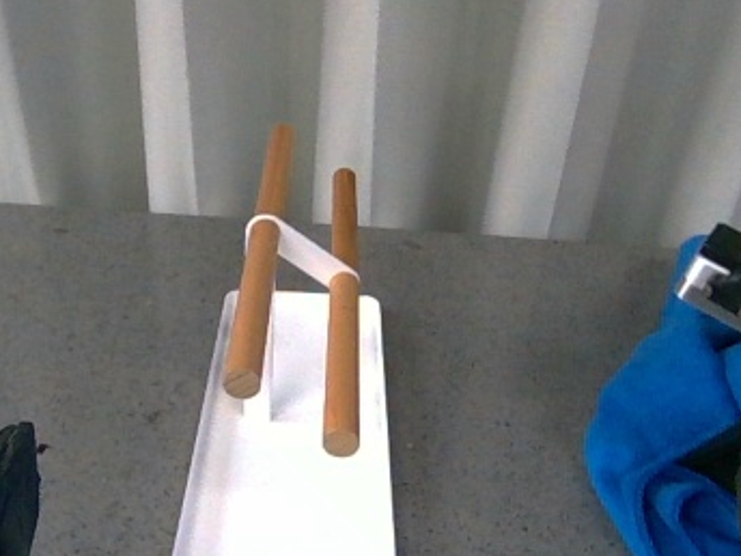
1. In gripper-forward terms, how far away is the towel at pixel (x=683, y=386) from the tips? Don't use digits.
two hundred sixty-five millimetres
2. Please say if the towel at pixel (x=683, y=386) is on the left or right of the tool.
right
